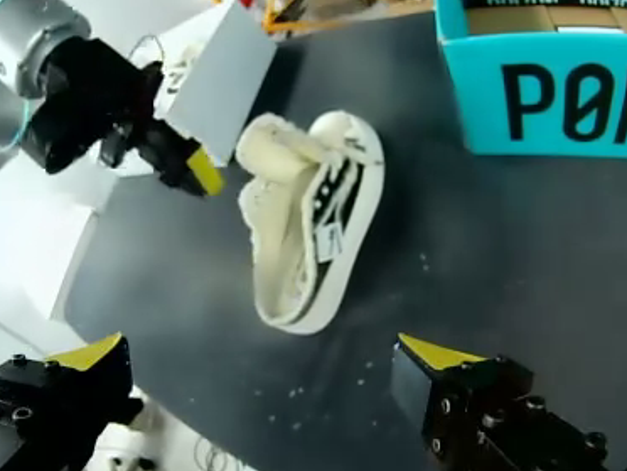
The camera sees the spot at (x=432, y=176) at a depth of 37 cm.
Seen from the camera, the spot at (x=410, y=319) lies at a depth of 33 cm.
The Euclidean distance from the spot at (x=332, y=137) to the spot at (x=186, y=19) measures 198 cm.
The depth of the spot at (x=186, y=19) is 176 cm.
From the viewpoint of this photo, the spot at (x=391, y=95) is 45 cm away.
